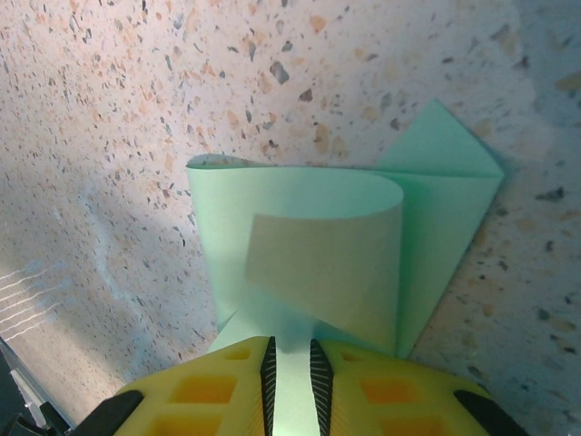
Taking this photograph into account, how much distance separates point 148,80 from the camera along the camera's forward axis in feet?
0.32

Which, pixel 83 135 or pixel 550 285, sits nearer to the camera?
pixel 550 285

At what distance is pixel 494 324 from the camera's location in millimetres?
61

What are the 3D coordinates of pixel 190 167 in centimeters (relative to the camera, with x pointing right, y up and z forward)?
(-2.8, 1.5, 9.8)

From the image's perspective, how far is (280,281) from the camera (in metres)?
0.09

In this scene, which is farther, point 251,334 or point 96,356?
point 96,356

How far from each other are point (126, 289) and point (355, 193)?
131 millimetres

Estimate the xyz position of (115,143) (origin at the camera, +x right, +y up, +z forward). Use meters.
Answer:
(-0.059, 0.026, 0.119)

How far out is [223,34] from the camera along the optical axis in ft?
0.25

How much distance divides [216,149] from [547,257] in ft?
0.24

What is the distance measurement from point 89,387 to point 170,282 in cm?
22.5

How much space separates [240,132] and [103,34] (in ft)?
0.19

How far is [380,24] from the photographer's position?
5.5 cm

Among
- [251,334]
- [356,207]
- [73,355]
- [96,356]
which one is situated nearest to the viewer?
[356,207]

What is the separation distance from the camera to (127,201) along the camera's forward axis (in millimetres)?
129

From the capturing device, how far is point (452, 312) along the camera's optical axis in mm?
65

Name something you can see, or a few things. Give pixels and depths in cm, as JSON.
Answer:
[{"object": "speckled desk", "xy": [137, 109], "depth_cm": 10.4}]

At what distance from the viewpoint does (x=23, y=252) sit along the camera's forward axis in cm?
26.1
